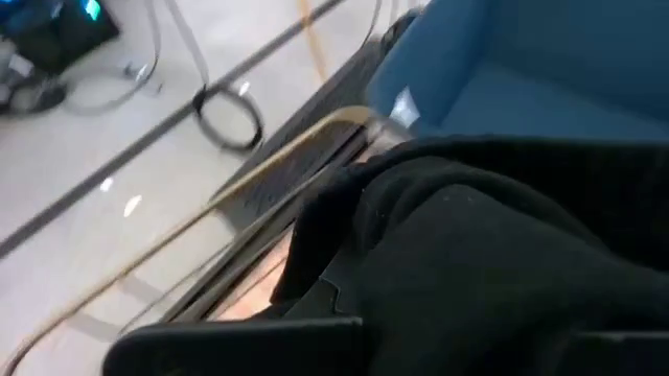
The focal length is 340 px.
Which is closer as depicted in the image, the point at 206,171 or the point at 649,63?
the point at 649,63

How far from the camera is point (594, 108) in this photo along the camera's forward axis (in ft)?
1.160

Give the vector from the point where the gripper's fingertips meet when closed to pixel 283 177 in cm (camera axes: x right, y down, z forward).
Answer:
(-6.1, -3.3, 21.2)

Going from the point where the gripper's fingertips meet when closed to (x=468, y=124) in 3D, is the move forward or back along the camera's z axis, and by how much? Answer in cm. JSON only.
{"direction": "forward", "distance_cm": 24.5}

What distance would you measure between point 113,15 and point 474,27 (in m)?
2.218

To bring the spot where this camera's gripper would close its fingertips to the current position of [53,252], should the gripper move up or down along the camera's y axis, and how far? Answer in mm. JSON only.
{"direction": "down", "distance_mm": 205}

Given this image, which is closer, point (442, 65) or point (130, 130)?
point (442, 65)

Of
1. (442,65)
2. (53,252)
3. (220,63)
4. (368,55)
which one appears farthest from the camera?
(220,63)

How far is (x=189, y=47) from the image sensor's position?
1850 mm

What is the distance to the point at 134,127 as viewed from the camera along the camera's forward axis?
5.064 ft

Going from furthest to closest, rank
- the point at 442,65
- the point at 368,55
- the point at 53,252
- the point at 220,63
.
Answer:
1. the point at 220,63
2. the point at 53,252
3. the point at 368,55
4. the point at 442,65

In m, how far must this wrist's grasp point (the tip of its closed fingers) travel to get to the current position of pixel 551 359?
0.075

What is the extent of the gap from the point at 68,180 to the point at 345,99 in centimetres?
152.7

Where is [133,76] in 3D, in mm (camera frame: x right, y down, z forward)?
(-1054, -592, 1731)

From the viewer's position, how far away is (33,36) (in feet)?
5.350

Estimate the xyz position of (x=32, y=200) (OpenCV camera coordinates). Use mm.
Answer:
(-1228, 35, 1349)

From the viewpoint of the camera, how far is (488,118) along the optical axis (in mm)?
356

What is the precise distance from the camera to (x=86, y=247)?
1.237 m

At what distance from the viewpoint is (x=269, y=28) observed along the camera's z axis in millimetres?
1922

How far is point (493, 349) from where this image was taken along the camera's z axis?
0.041m

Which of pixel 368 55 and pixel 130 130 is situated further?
pixel 130 130

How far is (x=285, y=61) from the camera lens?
70.03 inches

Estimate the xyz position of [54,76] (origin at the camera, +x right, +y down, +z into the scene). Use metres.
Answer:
(-1.487, -0.604, 1.761)

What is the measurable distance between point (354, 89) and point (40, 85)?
2.061m

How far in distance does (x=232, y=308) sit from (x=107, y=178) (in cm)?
144.1

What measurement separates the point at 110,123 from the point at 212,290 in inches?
65.40

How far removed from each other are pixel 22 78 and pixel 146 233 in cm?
117.4
